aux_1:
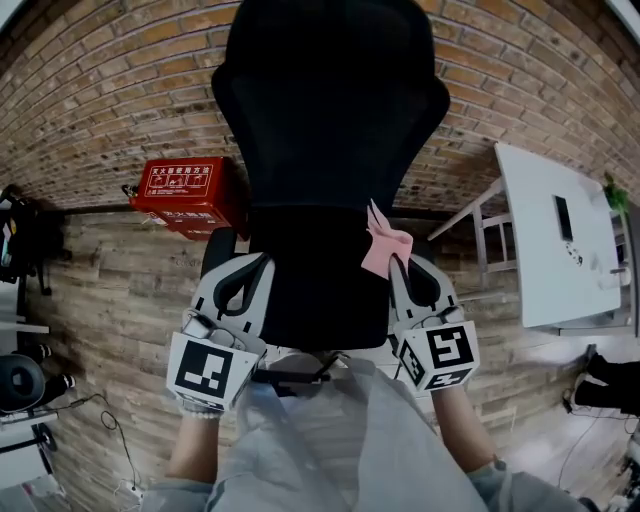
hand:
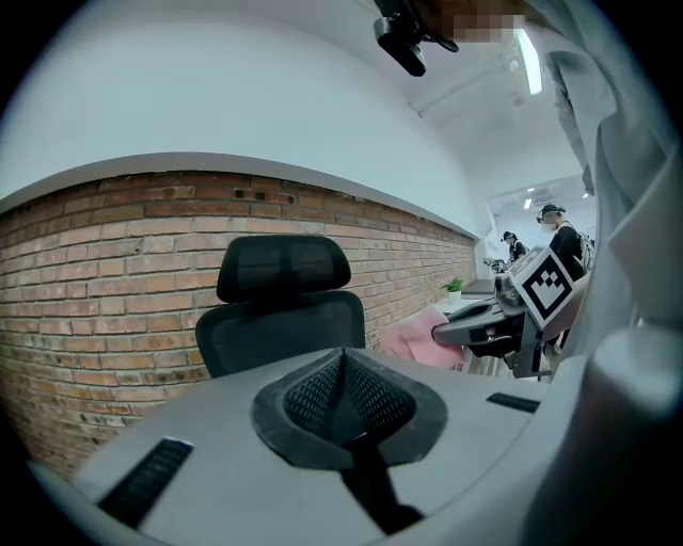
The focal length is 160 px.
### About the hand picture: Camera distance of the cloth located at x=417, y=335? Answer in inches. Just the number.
8.5

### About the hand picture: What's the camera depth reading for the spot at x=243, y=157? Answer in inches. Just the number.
16.6

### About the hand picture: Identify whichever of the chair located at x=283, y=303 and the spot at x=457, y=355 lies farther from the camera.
chair located at x=283, y=303

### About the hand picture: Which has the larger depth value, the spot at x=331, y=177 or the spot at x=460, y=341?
spot at x=331, y=177

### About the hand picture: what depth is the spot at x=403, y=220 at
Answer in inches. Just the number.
45.0

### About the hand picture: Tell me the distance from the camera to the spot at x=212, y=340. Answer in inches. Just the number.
14.4

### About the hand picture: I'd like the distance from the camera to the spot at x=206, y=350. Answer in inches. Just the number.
13.6

